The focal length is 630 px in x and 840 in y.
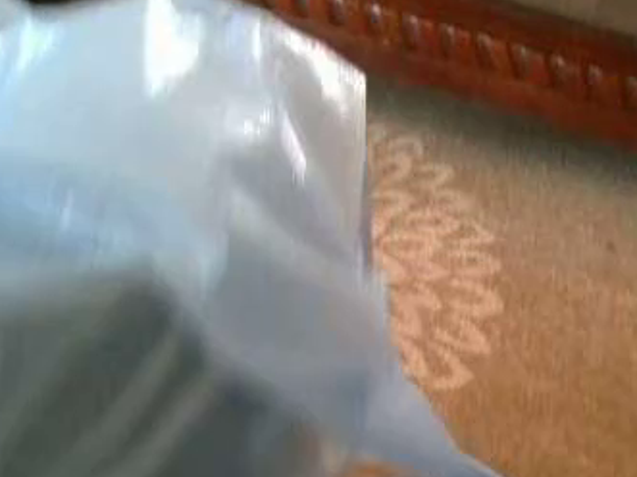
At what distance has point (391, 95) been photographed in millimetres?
838

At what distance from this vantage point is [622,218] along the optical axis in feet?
2.258

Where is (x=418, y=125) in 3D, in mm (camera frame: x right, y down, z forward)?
(128, -106, 792)

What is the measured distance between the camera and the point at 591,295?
23.70 inches

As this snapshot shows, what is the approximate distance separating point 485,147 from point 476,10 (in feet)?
0.537

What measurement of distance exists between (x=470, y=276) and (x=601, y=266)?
15.0cm

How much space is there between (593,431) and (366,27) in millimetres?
389

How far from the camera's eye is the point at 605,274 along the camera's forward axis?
62.3cm

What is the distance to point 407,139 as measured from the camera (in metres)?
0.770

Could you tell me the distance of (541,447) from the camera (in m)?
0.483

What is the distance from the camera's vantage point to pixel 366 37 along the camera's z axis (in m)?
0.686

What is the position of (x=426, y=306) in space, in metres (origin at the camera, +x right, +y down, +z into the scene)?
(0.103, 0.048, 0.586)

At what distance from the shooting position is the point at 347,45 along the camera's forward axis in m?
0.702

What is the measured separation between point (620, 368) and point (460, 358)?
6.01 inches

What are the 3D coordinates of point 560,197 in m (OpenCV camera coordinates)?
(0.286, -0.038, 0.710)

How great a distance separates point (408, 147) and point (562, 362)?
11.69 inches

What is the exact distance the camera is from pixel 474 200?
699 mm
